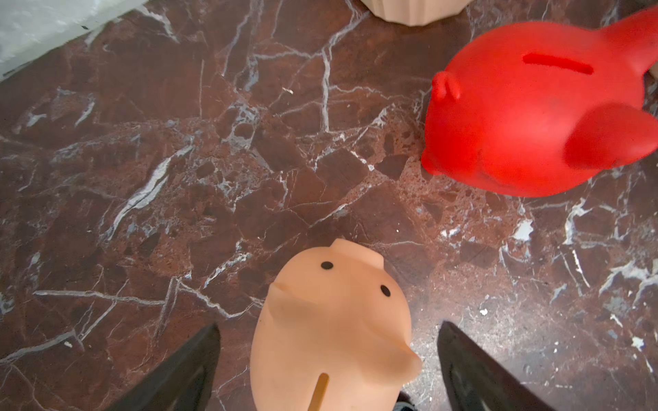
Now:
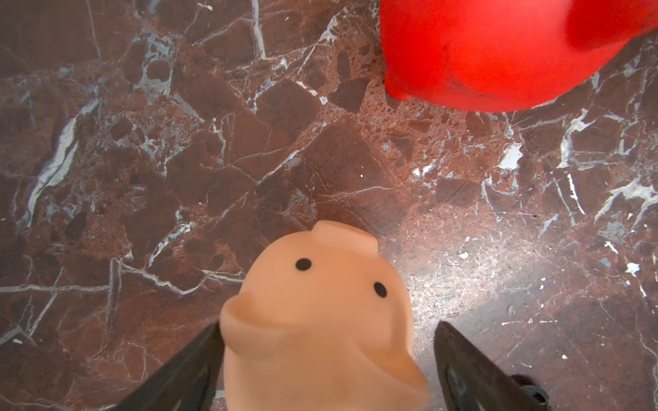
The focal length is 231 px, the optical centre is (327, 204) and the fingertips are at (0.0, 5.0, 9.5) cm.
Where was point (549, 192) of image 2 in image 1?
[557, 264]
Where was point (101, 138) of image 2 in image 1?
[187, 175]
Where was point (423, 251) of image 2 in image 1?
[447, 303]
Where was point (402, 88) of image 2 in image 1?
[435, 166]
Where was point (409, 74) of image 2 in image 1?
[443, 159]
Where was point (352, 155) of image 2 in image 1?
[391, 213]
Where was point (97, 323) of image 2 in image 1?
[145, 335]
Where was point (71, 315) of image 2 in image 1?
[124, 324]
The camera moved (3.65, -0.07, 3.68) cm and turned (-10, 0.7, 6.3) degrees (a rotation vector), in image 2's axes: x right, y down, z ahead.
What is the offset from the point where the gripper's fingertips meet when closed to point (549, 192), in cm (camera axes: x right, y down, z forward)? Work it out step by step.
Same point in image 1: (557, 264)
Lens distortion: small
With the camera's turn undone = (557, 264) rotated by (10, -0.7, -6.3) degrees = (550, 198)
Shift in y = 198 - 192 = 6 px, too small to triangulate
Estimated depth ≈ 17.6 cm
Right of the camera = (x - centre x) · depth / focal length = (549 - 327) · 17.6 / 231 = 16.9 cm
Down from the camera = (y - centre y) · depth / focal length = (192 - 204) · 17.6 / 231 = -0.9 cm
Offset = (right, down, depth) - fingertips = (16.9, -0.9, 17.6) - (0.0, 5.0, 9.5) = (16.9, -5.9, 8.1) cm
Between the fingers? no
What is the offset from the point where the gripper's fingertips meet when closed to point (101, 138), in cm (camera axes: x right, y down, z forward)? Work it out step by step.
Same point in image 1: (187, 175)
Lens distortion: small
With the camera's turn undone = (187, 175) rotated by (10, -0.7, -6.3) degrees = (174, 149)
Shift in x = 174 - 101 = 73 px
Pixels from centre = 174 - 327 = -153 px
Depth = (focal length · move right - pixels from centre · move ahead) / shift = (231 · 3.65 - (-153) · 3.68) / 73 = (843.15 - (-563.04)) / 73 = 1406.19 / 73 = 19.3 cm
Right of the camera ≈ -19.0 cm
Down from the camera ≈ -5.2 cm
Offset = (right, down, depth) - fingertips = (-19.0, -5.2, 19.3) - (0.0, 5.0, 9.5) = (-19.0, -10.2, 9.8) cm
Between the fingers? no
